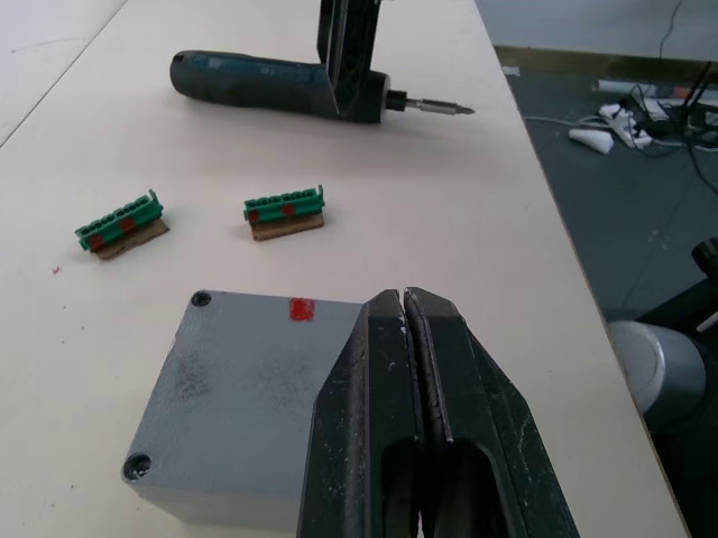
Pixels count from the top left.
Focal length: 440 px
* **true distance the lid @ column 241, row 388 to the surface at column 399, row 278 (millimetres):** 114
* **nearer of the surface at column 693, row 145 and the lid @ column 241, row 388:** lid @ column 241, row 388
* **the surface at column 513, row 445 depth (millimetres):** 58
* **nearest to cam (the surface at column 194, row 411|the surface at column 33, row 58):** surface at column 194, row 411
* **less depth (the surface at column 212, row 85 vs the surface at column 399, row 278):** surface at column 399, row 278
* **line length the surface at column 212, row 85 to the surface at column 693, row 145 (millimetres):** 1598
